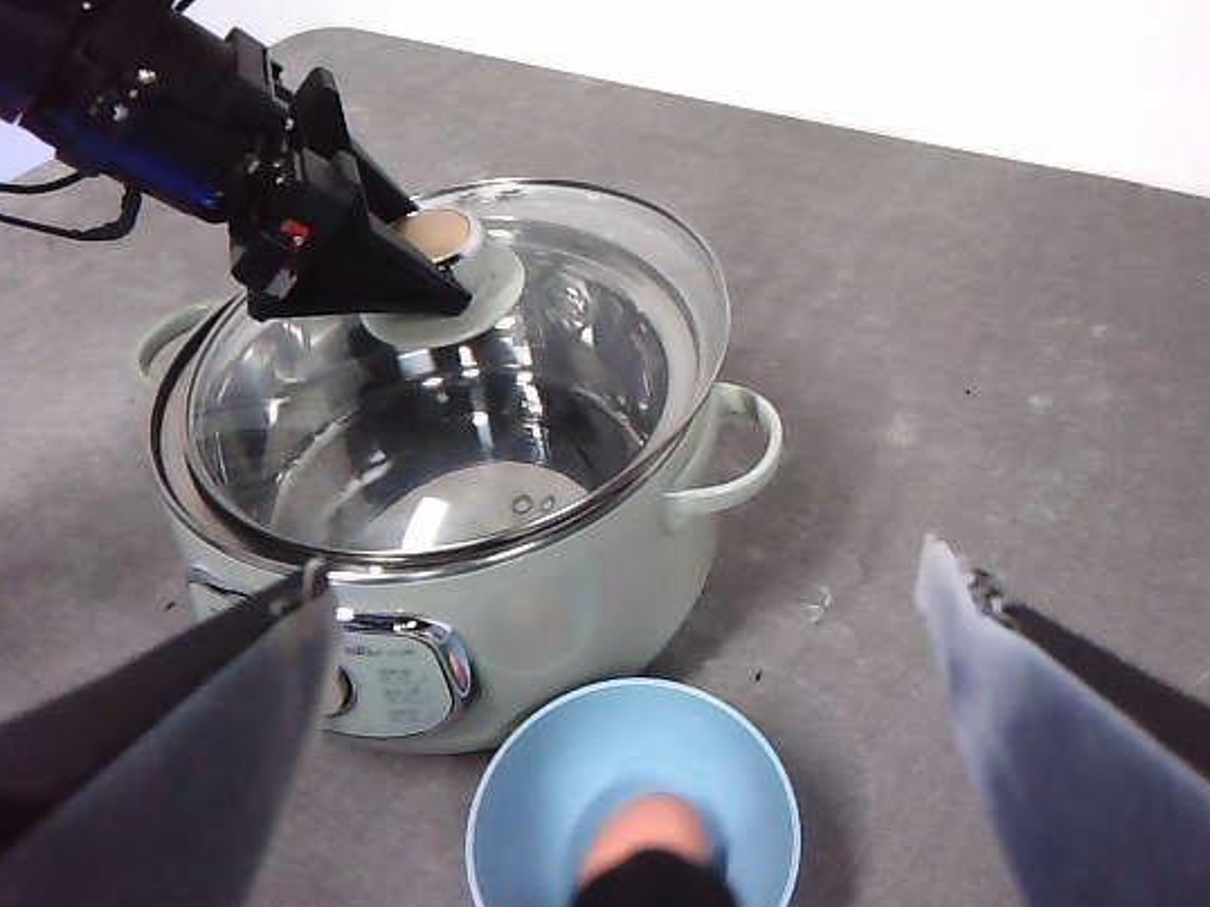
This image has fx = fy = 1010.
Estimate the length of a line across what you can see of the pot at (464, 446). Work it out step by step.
Real size ≈ 22.9 cm
Edge pixels: (192, 596), (723, 346)
Apparent size = √((723 − 192)² + (596 − 346)²) = 587 px
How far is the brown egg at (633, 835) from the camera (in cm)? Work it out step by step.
Real size ≈ 4.3 cm
Edge pixels: (592, 842), (703, 824)
Apparent size = √((703 − 592)² + (842 − 824)²) = 112 px
Distance from the camera = focal length × real size ÷ apparent size = 1010 × 4.3 ÷ 112 = 38.8 cm
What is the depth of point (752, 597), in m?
0.503
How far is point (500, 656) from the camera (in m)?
0.384
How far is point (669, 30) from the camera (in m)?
0.878
